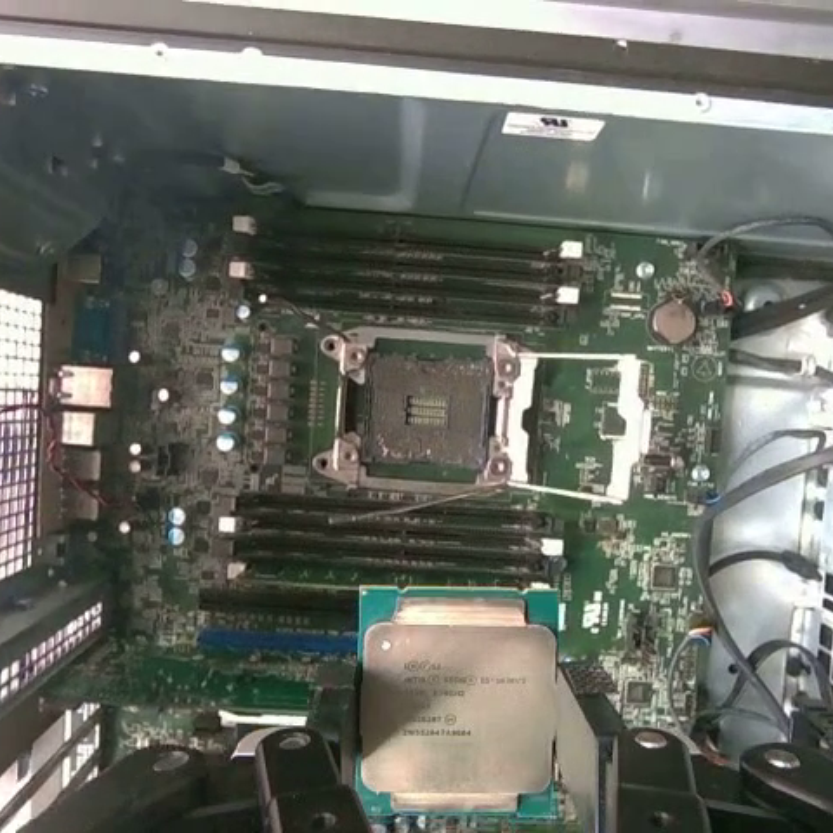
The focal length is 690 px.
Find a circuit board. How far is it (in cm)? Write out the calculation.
Location: (304, 354)
Endpoints: (114, 452), (716, 473)
Span in pixels = sqrt((716 - 114)^2 + (473 - 452)^2) = 602 px
Real span: about 28.8 cm
Depth = focal length * real span / span in pixels = 690 * 28.8 / 602 = 33.0 cm
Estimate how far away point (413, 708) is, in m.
0.149
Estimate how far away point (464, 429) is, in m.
0.327
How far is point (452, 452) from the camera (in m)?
0.327
